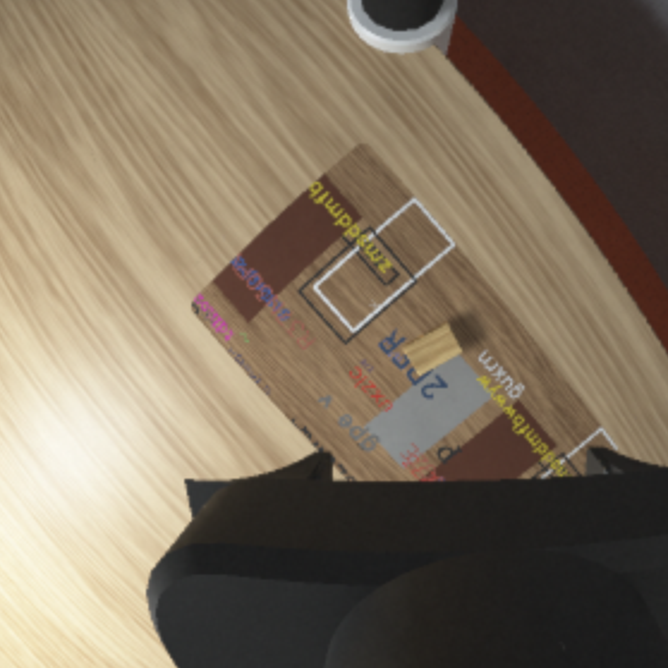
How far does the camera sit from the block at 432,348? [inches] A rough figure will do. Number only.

15

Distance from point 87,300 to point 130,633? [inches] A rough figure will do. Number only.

16

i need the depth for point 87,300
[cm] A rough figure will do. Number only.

44

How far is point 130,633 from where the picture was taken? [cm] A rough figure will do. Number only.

51

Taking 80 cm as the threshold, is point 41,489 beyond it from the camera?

No.

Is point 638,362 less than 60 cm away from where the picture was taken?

Yes.

